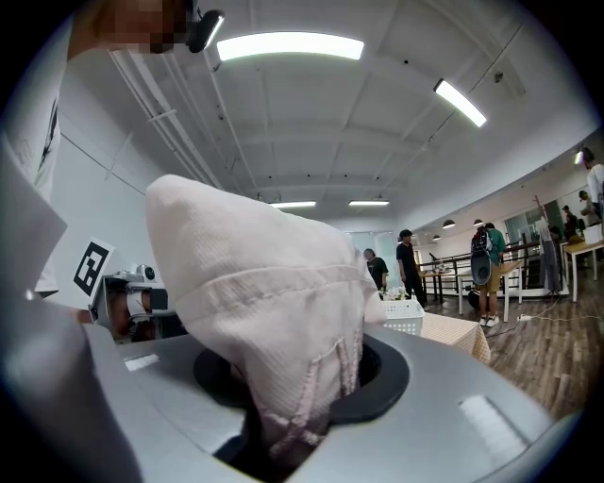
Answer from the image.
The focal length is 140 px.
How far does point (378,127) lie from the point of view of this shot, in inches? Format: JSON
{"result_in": 87.4}
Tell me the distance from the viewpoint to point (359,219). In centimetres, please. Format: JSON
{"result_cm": 476.1}
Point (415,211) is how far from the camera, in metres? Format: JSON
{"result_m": 3.721}
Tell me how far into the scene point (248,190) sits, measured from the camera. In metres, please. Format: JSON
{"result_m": 3.644}
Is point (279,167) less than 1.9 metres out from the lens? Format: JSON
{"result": false}
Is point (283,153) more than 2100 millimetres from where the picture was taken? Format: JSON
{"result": true}
